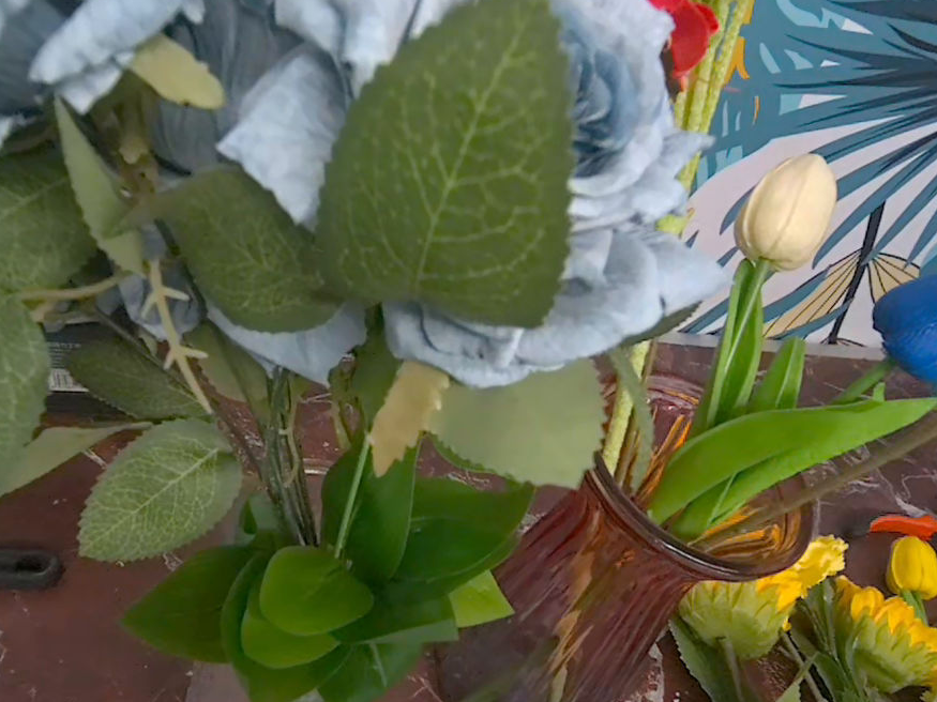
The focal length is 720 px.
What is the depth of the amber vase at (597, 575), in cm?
32.6
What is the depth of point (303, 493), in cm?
24.7
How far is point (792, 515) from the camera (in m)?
0.295
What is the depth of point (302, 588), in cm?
21.9
